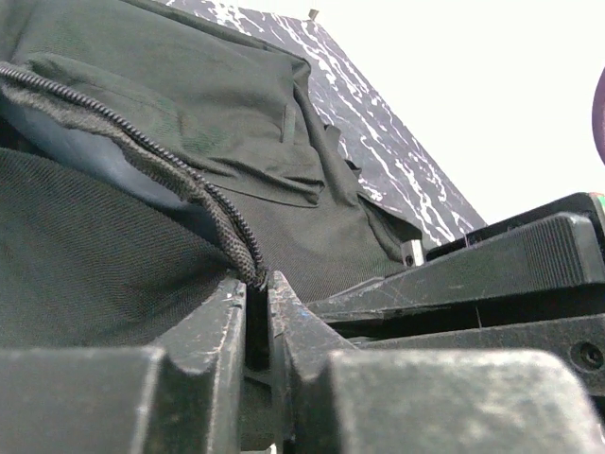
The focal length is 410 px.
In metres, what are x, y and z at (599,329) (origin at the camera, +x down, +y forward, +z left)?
(0.028, 0.119, -0.081)

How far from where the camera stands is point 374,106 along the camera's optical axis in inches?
28.40

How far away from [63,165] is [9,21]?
0.213 m

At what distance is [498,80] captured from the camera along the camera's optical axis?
65.0 centimetres

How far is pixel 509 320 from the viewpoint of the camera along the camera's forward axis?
142 mm

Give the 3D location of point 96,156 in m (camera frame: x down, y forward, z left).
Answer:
(-0.024, 0.133, 0.070)

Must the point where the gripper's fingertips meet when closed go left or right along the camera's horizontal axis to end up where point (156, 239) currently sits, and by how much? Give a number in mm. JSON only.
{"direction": "left", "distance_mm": 34}

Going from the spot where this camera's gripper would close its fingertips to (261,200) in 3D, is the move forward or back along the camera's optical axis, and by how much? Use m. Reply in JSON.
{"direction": "forward", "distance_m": 0.170}

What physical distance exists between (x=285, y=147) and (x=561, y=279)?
266 mm

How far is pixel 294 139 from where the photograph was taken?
376 millimetres

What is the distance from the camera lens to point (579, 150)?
596 millimetres

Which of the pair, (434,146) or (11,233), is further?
(434,146)

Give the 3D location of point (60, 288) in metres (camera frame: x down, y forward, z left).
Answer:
(0.027, 0.168, 0.106)

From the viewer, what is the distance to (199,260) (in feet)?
0.459

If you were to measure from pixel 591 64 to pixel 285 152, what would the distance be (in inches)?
18.62

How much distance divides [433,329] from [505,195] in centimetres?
59.3

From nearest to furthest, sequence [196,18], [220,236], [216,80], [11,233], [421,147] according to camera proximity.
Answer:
[220,236] → [11,233] → [216,80] → [196,18] → [421,147]

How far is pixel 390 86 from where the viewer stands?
2.538ft

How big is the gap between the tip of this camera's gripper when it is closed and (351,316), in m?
0.038

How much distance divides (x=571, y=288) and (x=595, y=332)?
0.053 feet

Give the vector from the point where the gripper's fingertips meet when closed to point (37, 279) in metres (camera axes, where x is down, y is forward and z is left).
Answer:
(0.004, 0.022, 0.101)

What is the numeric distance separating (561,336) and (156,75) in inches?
12.37

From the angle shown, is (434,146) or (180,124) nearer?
(180,124)

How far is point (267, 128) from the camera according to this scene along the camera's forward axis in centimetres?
36.3

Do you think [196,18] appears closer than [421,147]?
Yes

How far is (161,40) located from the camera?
337 mm

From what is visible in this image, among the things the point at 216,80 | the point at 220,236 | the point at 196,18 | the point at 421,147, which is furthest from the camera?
the point at 421,147
